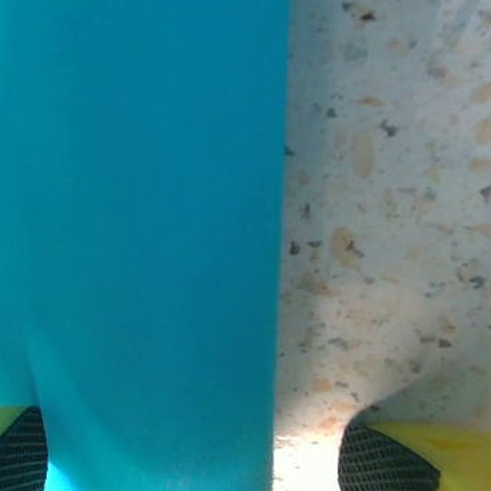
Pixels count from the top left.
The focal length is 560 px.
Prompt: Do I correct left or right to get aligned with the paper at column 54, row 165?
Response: left

